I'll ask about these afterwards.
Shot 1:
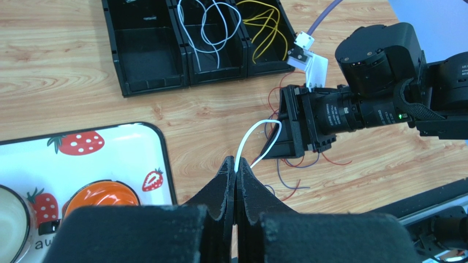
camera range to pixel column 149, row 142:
42cm.
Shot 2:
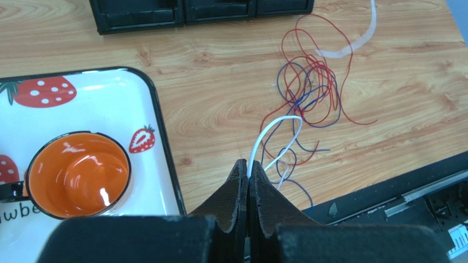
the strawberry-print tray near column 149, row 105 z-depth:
39cm.
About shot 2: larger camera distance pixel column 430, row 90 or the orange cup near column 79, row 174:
Pixel column 430, row 90.
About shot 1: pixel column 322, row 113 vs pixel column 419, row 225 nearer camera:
Pixel column 322, row 113.
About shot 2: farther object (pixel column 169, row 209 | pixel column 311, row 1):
Pixel column 311, row 1.
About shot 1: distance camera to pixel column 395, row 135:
59cm.
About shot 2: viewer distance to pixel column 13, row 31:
38cm.
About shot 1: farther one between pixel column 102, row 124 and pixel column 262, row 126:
Pixel column 262, row 126.
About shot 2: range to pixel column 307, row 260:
3cm.
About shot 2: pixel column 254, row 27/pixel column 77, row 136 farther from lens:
Pixel column 254, row 27.
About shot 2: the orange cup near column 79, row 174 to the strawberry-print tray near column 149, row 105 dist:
12cm.
